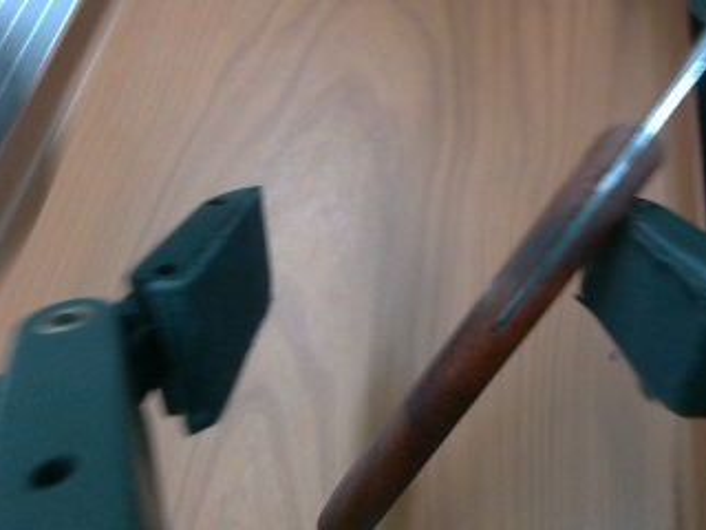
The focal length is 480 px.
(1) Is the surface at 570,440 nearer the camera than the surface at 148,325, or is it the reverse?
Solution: The surface at 148,325 is closest.
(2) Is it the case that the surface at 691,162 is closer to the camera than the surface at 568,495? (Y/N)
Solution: N
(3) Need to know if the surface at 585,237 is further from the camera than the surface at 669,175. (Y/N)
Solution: N
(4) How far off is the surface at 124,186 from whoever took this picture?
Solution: Approximately 199 millimetres.
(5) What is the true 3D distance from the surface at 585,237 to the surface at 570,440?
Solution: I get 94 millimetres.
